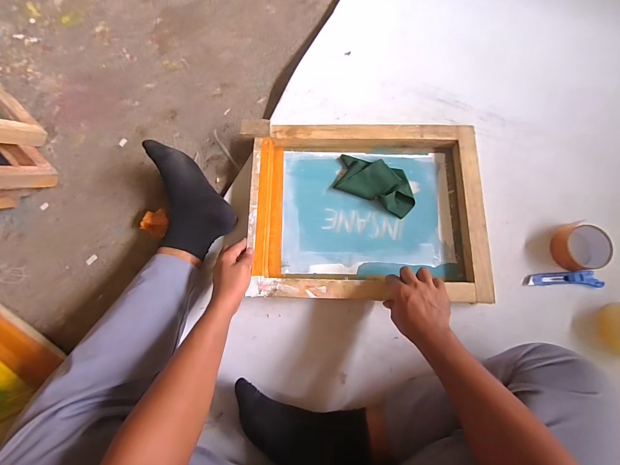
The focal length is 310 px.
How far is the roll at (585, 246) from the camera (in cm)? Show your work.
Edges: (549, 246), (613, 246)
Real span ≈ 12.2 cm
Span in pixels = 613 - 549 = 64 px
Depth = focal length · real span / span in pixels = 310 · 12.2 / 64 = 59.1 cm
